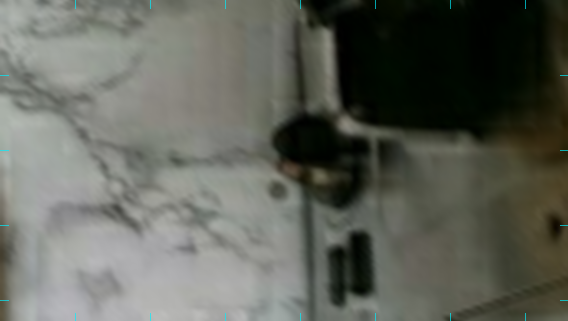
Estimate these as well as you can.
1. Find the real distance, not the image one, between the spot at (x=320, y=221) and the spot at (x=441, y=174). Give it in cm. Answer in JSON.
{"result_cm": 7.1}
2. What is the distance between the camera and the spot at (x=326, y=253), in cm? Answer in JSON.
{"result_cm": 27.3}
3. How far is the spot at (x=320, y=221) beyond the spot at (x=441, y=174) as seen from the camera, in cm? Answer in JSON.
{"result_cm": 6.6}
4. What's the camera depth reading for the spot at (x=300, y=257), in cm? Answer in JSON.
{"result_cm": 31.3}
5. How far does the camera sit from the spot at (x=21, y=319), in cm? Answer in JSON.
{"result_cm": 28.2}
